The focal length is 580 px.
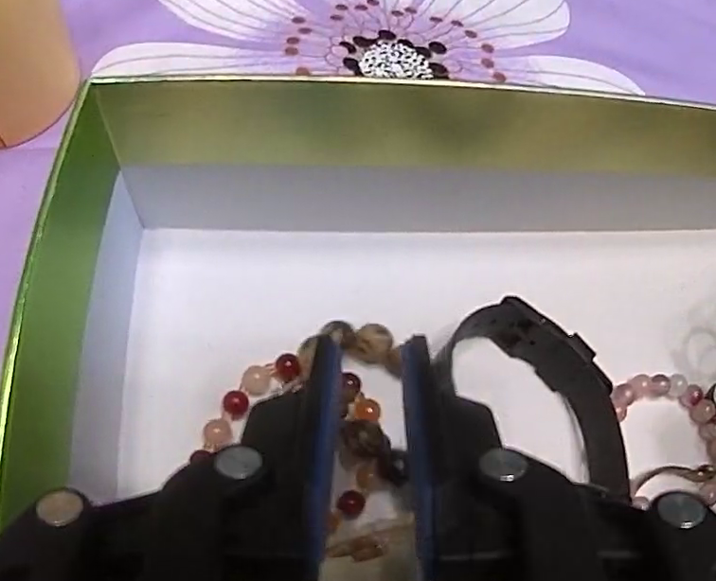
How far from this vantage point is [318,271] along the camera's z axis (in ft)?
0.631

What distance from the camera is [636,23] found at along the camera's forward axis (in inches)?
11.20

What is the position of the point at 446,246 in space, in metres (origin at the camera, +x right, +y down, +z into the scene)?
(0.031, -0.015, 0.201)

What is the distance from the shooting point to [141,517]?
0.077 meters

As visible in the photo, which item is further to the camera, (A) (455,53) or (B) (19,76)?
(A) (455,53)

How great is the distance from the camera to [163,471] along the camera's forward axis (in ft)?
0.523

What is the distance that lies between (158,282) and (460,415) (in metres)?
0.124

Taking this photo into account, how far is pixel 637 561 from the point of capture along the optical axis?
0.223 ft

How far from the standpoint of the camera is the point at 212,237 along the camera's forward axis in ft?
0.632

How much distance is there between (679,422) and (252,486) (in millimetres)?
164

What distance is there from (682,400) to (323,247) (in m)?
0.139

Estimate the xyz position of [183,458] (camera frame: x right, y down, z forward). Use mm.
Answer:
(-51, 51, 162)

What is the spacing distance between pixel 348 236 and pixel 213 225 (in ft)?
0.150

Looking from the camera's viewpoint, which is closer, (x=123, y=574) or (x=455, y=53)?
(x=123, y=574)

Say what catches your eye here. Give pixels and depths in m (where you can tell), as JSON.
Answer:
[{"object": "red-and-amber bead bracelet", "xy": [288, 365]}, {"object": "black strap", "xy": [560, 371], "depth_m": 0.176}, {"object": "box", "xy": [522, 120], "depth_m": 0.152}]

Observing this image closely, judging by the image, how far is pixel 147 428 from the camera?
0.164 meters

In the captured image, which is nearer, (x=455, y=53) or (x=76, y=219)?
(x=76, y=219)

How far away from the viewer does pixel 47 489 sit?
109mm
